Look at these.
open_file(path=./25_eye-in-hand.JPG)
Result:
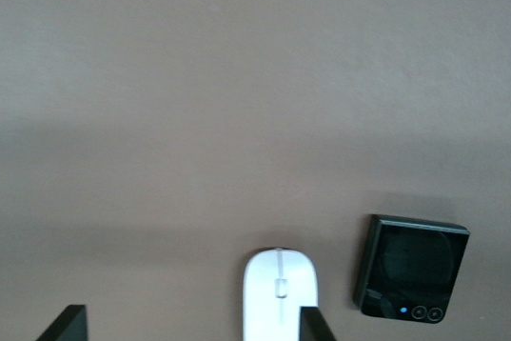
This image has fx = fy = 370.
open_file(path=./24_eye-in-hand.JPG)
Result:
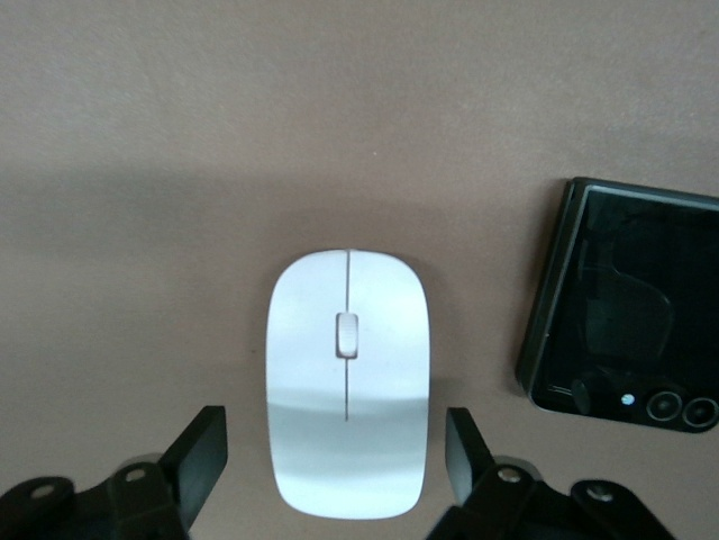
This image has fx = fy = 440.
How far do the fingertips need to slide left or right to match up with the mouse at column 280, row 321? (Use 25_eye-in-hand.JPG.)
Right: 0.060 meters
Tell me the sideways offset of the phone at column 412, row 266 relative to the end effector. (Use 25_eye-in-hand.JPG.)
Right: 0.165 meters
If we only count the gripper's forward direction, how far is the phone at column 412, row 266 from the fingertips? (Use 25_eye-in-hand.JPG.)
Roughly 0.124 meters
